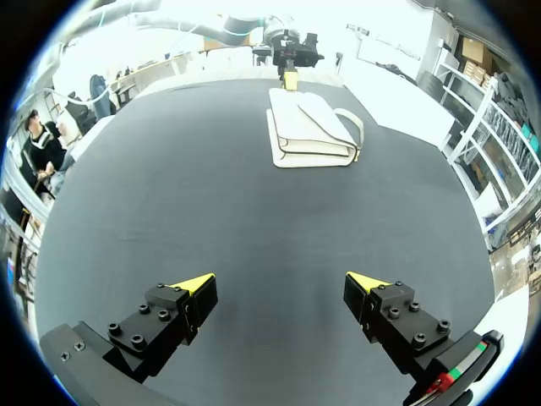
Operator: Tell me which of the spot at x=345, y=235 and the spot at x=207, y=81 sits nearer to the lens.
Robot: The spot at x=345, y=235 sits closer.
Operator: Tell me which of the spot at x=201, y=143 and the spot at x=240, y=226 sits nearer to the lens.
Robot: The spot at x=240, y=226 sits closer.
Operator: Tell me which of the spot at x=133, y=150 and the spot at x=319, y=128 sits nearer to the lens.
Robot: The spot at x=319, y=128 sits closer.
